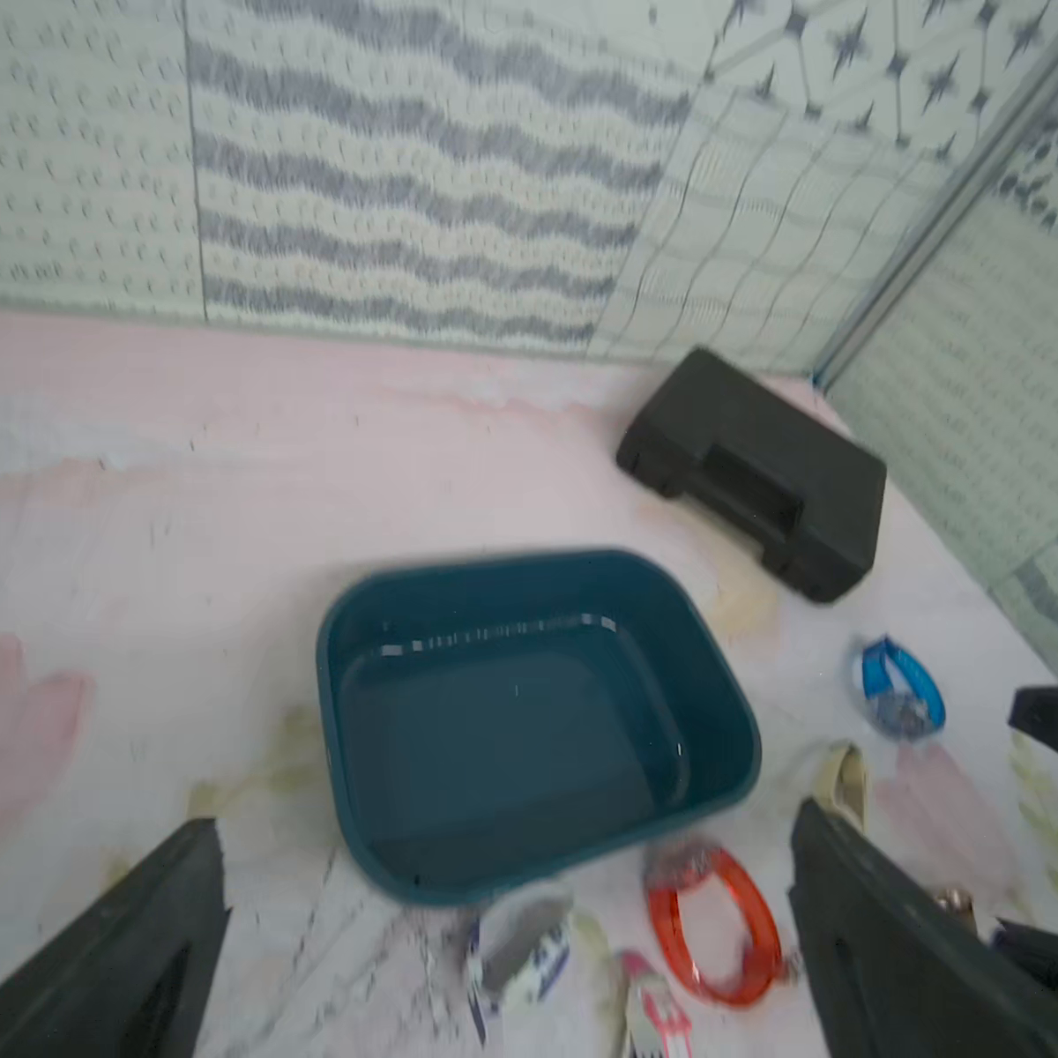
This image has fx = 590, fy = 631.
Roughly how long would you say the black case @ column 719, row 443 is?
21.7 centimeters
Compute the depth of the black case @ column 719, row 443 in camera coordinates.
52.1 centimeters
